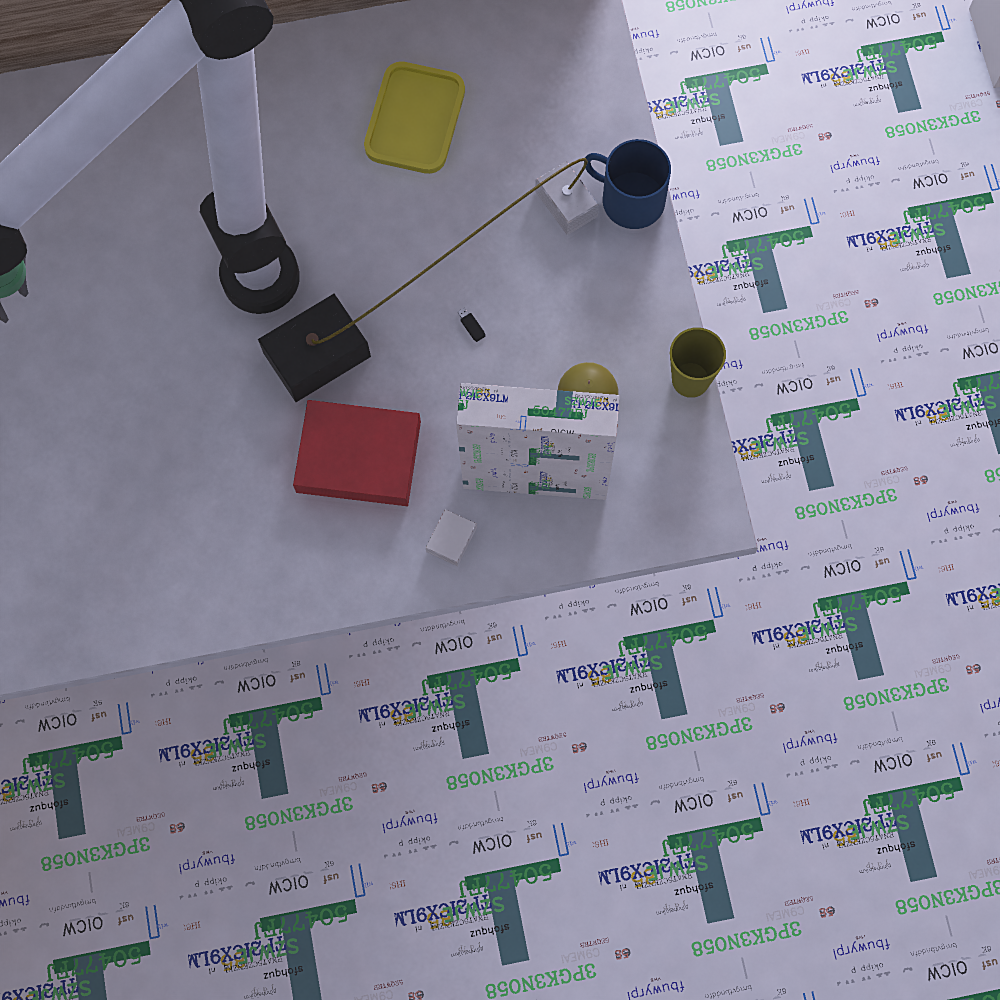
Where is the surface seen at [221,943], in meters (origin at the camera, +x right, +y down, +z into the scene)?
(-0.497, 0.791, 3.080)

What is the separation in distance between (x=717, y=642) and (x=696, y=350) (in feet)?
3.164

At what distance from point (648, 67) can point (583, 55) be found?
1.034 m

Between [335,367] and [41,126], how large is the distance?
2.009 ft

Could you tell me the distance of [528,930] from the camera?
3.080 metres

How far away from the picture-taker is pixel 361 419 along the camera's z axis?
7.792 feet

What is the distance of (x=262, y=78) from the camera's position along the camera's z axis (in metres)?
2.568

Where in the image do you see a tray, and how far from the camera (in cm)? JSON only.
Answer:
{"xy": [414, 117], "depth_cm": 254.3}

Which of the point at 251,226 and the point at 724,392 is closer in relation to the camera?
the point at 251,226

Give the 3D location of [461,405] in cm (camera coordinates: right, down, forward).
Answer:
(-4.7, -11.6, 212.8)

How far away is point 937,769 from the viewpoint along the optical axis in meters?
3.152

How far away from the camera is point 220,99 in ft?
6.432

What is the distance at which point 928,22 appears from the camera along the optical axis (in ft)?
11.761

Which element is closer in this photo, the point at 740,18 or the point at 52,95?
the point at 52,95

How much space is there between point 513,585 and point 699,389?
1.219ft

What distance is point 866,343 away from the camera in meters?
3.387

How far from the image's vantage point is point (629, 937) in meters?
3.075
